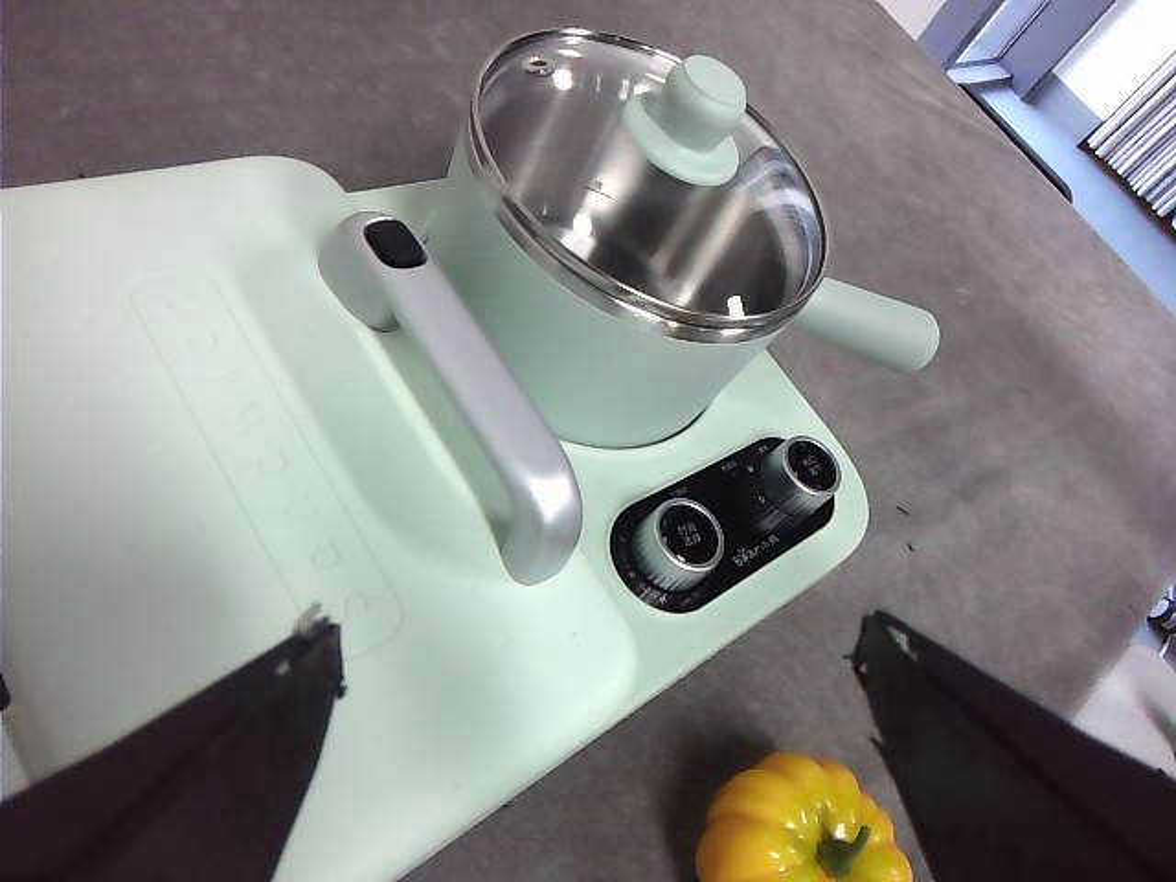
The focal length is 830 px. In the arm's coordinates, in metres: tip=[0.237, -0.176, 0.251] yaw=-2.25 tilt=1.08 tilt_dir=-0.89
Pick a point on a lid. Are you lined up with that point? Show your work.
Lid: at (647, 175)
Spot straight below the gripper: (423, 864)
Error right in the image ≈ 0.040 m
Error up in the image ≈ 0.223 m
Image right, in the arm's axes = (cos(yaw), sin(yaw)) = (cos(-2.25), sin(-2.25)) = (-0.628, -0.778)
Image up, in the arm's axes = (-sin(yaw), cos(yaw)) = (0.778, -0.628)
Move = error right × image right + error up × image up = 0.040 × (-0.628, -0.778) + 0.223 × (0.778, -0.628) = (0.148, -0.171) m
Target = tip + move = (0.237, -0.176) + (0.148, -0.171) = (0.385, -0.347) m
Distance to move = √(0.148² + (-0.171)²) = 0.226 m
Lined up (within 0.02 m)? 0.226 ≥ 0.02, so no
